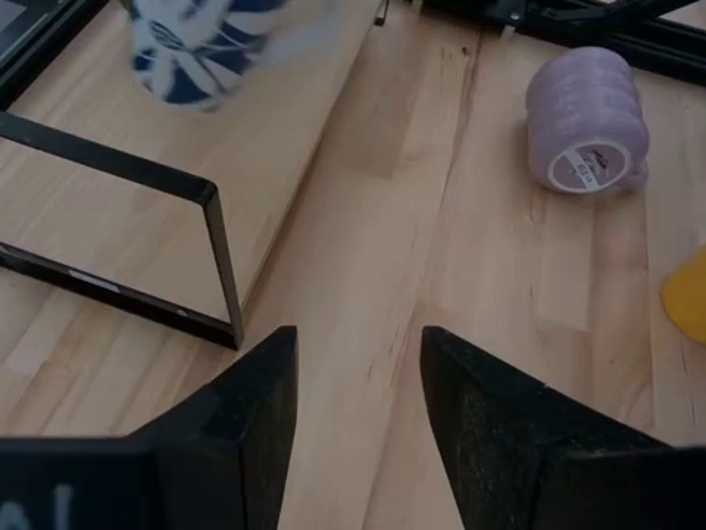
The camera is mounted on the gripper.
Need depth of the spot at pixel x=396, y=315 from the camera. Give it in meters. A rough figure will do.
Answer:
0.36 meters or so.
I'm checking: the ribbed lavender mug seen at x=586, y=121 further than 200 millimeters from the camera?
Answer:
Yes.
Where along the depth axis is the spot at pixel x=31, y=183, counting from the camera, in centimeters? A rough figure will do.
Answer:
I'd say 32 centimeters.
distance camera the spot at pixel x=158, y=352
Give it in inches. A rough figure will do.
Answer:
Maybe 13 inches.
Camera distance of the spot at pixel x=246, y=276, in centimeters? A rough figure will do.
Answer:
I'd say 31 centimeters.
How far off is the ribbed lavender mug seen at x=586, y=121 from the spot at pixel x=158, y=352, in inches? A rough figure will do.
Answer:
About 14 inches.
